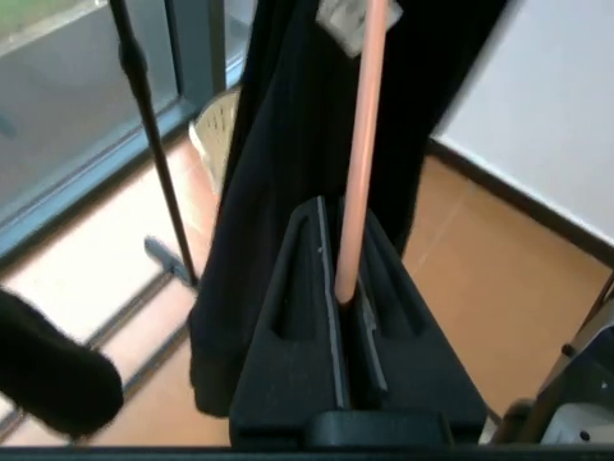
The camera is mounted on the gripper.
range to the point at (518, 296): 131.7 cm
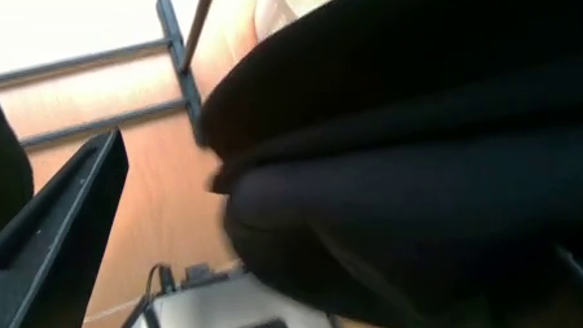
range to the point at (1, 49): 81.4 cm
